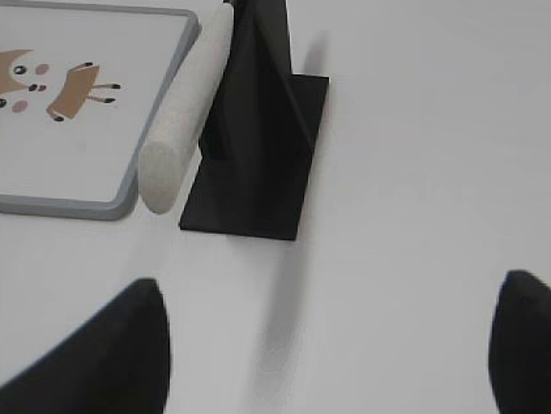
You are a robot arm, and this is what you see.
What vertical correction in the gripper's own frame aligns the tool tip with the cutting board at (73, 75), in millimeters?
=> down by 50 millimeters
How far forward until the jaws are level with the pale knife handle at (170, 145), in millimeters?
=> around 151 millimeters
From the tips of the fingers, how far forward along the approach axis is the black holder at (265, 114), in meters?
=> around 0.297 meters
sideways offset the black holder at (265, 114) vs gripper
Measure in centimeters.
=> left by 3.8 centimeters
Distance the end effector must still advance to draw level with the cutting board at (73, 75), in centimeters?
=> around 40.2 centimeters
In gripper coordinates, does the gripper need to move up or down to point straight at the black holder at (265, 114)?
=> down
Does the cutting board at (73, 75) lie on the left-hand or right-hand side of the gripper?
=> left
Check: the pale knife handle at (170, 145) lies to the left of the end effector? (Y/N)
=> Y
